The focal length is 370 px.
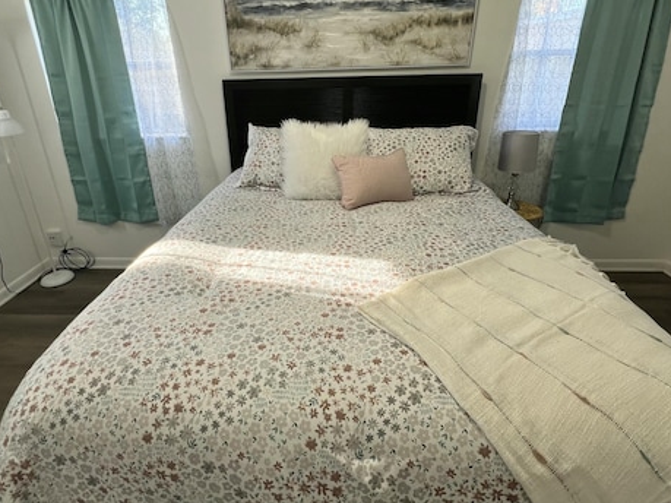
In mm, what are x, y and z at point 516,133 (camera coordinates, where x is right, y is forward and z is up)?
(1020, 2115, 681)

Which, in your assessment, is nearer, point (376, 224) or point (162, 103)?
point (376, 224)

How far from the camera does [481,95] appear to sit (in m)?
2.33

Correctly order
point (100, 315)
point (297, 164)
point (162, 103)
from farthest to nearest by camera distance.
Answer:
1. point (162, 103)
2. point (297, 164)
3. point (100, 315)

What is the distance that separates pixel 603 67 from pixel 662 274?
1541 millimetres

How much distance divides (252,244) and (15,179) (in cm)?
224

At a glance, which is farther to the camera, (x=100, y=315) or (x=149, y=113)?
(x=149, y=113)

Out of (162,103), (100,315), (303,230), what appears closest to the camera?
(100,315)

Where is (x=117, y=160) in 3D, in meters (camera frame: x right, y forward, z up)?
(-1.54, 2.43, 0.65)

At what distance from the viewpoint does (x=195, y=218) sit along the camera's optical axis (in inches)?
65.6

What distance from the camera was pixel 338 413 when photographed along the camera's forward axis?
801 mm

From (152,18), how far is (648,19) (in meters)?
2.90

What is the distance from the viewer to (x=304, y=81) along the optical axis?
2.22 m

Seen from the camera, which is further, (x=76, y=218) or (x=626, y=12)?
(x=76, y=218)

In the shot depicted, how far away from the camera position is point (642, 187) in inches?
101

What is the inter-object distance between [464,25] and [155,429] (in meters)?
2.48

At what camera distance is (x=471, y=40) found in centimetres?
218

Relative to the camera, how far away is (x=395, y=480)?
785 millimetres

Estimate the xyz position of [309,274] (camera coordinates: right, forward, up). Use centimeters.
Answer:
(-9, 123, -7)

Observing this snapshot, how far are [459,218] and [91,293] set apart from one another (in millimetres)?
2433

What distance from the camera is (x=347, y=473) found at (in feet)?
2.58

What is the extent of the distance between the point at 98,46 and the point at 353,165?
5.99ft

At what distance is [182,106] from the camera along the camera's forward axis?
91.7 inches
